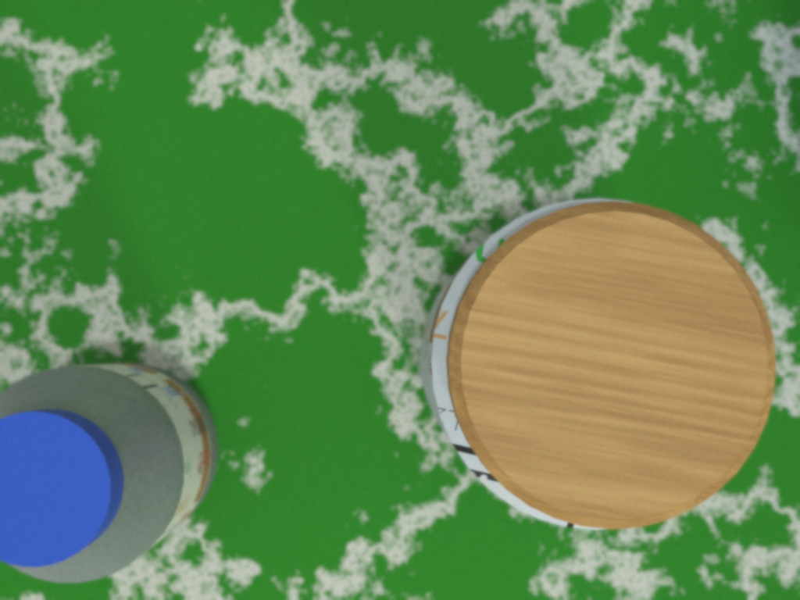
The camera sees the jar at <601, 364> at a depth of twenty-four centimetres.
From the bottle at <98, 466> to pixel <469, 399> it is eight centimetres.
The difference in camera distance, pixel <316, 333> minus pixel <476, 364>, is thirteen centimetres.
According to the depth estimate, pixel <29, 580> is thirty-six centimetres from the camera.
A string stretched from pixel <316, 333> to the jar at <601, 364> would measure fourteen centimetres.
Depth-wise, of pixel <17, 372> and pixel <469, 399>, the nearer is pixel <469, 399>.
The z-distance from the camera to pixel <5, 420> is twenty-seven centimetres.
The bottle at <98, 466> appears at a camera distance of twenty-seven centimetres.
